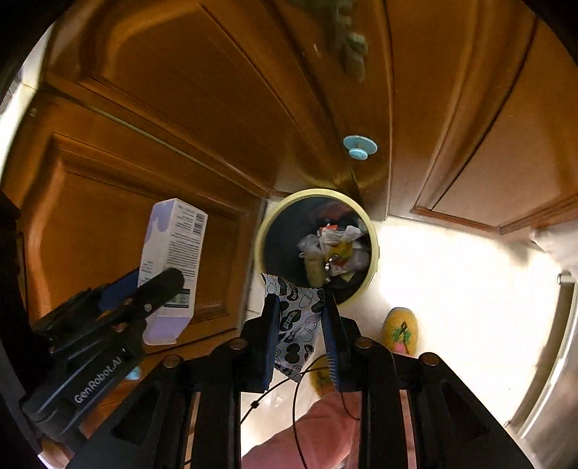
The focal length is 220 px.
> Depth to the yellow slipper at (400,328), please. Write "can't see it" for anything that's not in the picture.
Roughly 0.498 meters.
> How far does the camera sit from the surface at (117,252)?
0.305 meters or so.
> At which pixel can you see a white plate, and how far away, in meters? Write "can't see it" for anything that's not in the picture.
can't see it
